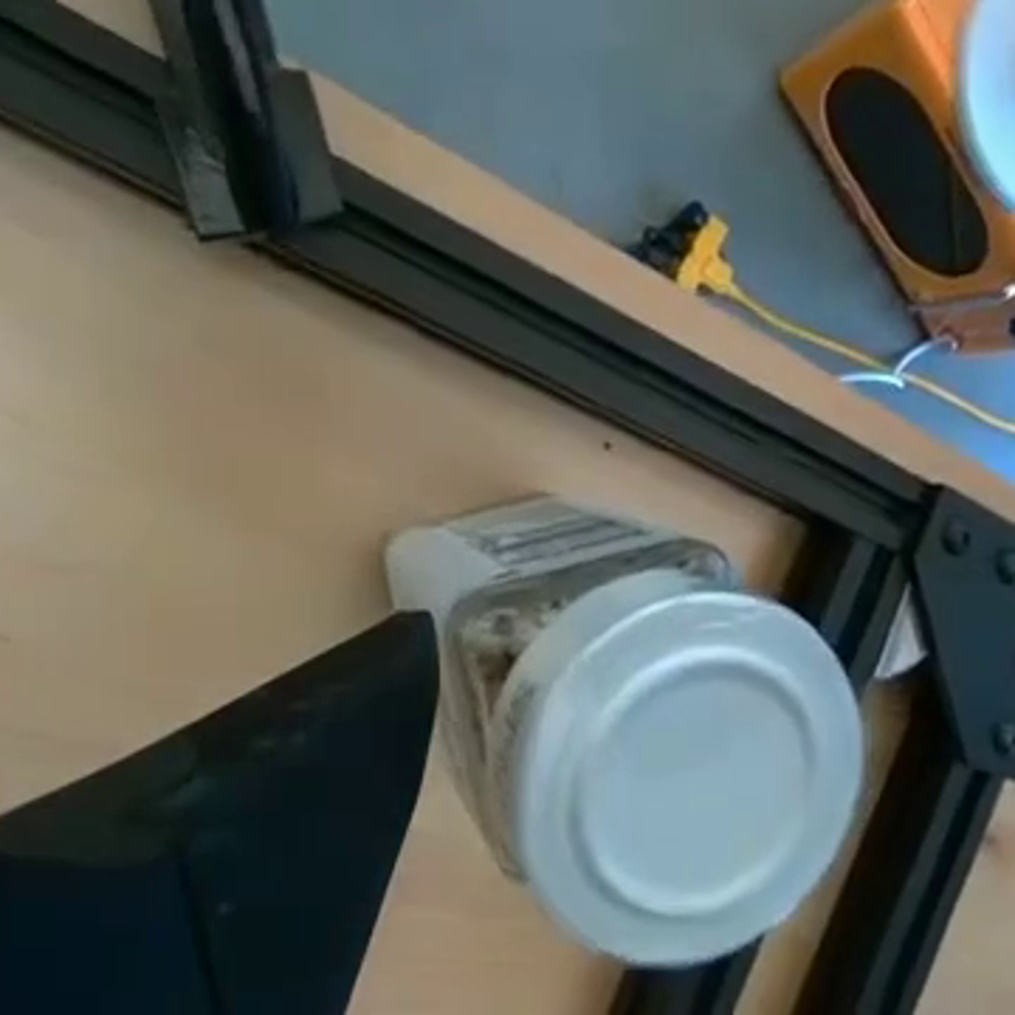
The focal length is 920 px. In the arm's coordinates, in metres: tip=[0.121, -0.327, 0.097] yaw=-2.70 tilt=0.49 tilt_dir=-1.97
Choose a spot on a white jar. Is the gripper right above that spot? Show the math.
White jar: at (652, 720)
Spot straight below the gripper: (730, 662)
Gap right in the image ≈ -0.009 m
Gap up in the image ≈ -0.006 m
Image right, in the arm's axes = (cos(yaw), sin(yaw)) = (cos(-2.70), sin(-2.70)) = (-0.904, -0.427)
Image up, in the arm's axes = (-sin(yaw), cos(yaw)) = (0.427, -0.904)
Move = gap right × image right + gap up × image up = -0.009 × (-0.904, -0.427) + (-0.006) × (0.427, -0.904) = (0.006, 0.009) m
Target = tip + move = (0.121, -0.327) + (0.006, 0.009) = (0.127, -0.318) m
Length of the move = √(0.006² + 0.009²) = 0.011 m
Lined up (within 0.02 m)? 0.011 < 0.02, so yes
